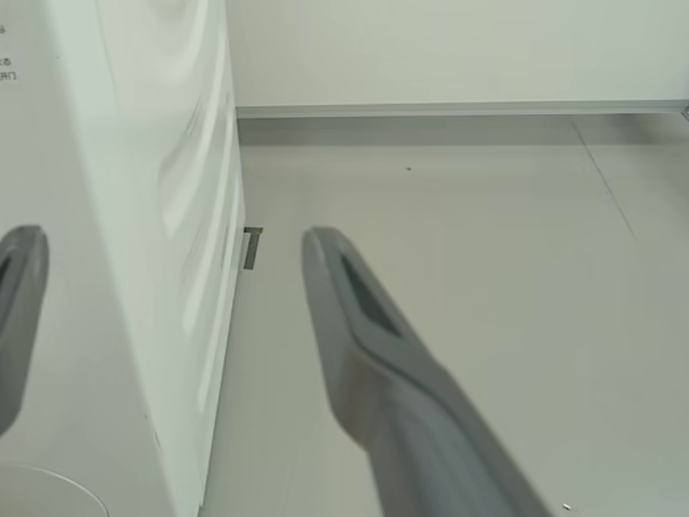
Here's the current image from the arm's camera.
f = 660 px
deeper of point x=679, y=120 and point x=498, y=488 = point x=679, y=120
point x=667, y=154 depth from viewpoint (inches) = 37.6
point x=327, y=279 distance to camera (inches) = 3.8
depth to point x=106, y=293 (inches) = 11.8
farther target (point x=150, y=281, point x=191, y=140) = point x=191, y=140
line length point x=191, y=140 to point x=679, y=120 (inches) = 31.0
